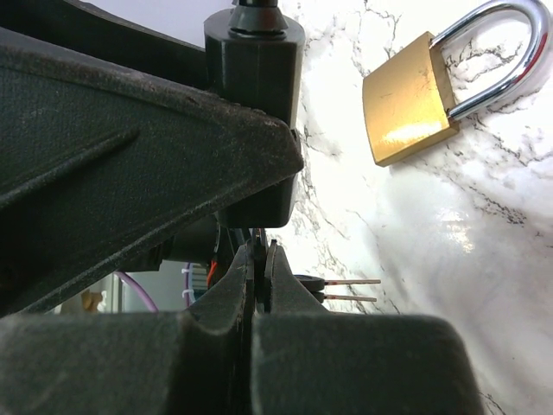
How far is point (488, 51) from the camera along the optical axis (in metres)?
0.177

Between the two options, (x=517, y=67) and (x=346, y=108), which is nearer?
(x=517, y=67)

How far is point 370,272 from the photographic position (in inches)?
8.66

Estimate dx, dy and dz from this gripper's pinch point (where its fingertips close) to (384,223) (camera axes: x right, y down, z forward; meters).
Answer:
(0.073, -0.011, 0.068)

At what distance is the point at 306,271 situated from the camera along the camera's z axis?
274 mm

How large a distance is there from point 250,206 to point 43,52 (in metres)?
0.054

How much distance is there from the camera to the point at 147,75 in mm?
69

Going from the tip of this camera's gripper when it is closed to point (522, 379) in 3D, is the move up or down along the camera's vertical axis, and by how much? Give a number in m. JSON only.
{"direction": "down", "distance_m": 0.052}

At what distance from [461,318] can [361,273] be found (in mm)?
70

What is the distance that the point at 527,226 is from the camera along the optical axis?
5.89 inches

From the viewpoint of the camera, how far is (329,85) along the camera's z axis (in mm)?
289

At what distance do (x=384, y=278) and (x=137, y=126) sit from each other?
0.179 metres

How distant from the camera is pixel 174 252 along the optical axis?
384mm

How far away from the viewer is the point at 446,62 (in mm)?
197

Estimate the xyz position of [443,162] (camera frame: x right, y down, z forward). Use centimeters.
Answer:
(9.2, -2.6, 18.9)

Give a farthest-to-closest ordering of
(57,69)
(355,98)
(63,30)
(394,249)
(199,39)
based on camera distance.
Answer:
(199,39) → (355,98) → (394,249) → (63,30) → (57,69)

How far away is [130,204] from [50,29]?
77 mm

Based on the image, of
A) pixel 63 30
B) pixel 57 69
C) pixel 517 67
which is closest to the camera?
pixel 57 69

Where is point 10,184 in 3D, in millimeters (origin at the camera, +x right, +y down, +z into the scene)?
(-55, -5, 68)

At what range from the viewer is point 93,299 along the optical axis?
214.0 cm

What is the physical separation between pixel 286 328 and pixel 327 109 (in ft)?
0.901

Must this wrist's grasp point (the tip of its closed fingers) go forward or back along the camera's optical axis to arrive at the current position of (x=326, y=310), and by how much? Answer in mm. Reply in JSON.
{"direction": "back", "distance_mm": 70}

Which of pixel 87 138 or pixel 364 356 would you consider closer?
pixel 364 356

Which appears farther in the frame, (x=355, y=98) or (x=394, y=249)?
(x=355, y=98)

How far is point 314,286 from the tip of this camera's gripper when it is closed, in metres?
0.031

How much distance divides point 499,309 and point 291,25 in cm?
15.2

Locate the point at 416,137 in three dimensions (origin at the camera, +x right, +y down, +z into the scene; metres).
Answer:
(0.078, -0.041, 0.190)
